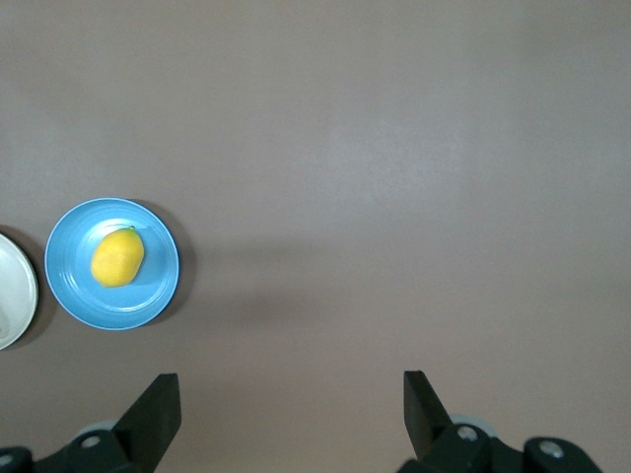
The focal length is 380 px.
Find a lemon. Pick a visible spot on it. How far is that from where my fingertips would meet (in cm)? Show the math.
Where the fingertips would meet: pixel (292, 376), depth ≈ 16.4 cm
Lemon: pixel (119, 253), depth ≈ 52.1 cm
Ahead = object depth - fingertip depth = 52.1 - 16.4 = 35.7 cm
Right of the fingertips ≈ -26.1 cm
Down from the fingertips ≈ -3.8 cm
Total distance = √(ahead² + right² + down²) = √(35.7² + (-26.1)² + (-3.8)²) = 44.4 cm
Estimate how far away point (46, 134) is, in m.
0.565
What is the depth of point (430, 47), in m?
0.551
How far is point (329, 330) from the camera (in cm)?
59.1
